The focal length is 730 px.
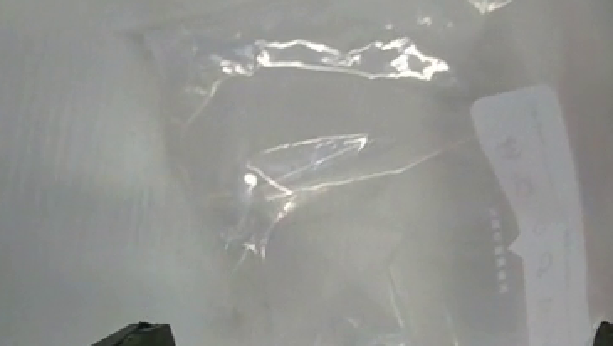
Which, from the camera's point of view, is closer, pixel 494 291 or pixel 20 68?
pixel 20 68

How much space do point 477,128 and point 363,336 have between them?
0.329ft

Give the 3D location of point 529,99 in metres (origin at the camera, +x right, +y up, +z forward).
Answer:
(0.093, 0.030, 0.300)

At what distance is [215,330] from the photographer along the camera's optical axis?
0.954 ft

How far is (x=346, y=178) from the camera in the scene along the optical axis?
0.305 m

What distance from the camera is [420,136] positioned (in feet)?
1.031

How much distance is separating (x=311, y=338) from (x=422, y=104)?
0.110 m

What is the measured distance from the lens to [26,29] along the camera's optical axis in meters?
0.277

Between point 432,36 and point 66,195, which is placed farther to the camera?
point 432,36

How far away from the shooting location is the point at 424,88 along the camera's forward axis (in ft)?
1.033

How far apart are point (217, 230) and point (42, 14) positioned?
3.91 inches

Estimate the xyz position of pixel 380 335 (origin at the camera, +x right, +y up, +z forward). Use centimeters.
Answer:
(3.2, -7.0, 30.9)

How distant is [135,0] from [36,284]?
0.111m

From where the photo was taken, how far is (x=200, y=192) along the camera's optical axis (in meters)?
0.290

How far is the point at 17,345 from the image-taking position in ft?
0.894

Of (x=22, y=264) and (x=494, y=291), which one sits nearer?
(x=22, y=264)

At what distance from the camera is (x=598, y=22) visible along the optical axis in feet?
1.113

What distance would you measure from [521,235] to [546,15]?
4.35 inches

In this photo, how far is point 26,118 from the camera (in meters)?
0.276

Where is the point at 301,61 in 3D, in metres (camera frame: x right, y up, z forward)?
(-0.002, 0.044, 0.301)

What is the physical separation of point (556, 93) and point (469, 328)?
0.381 feet
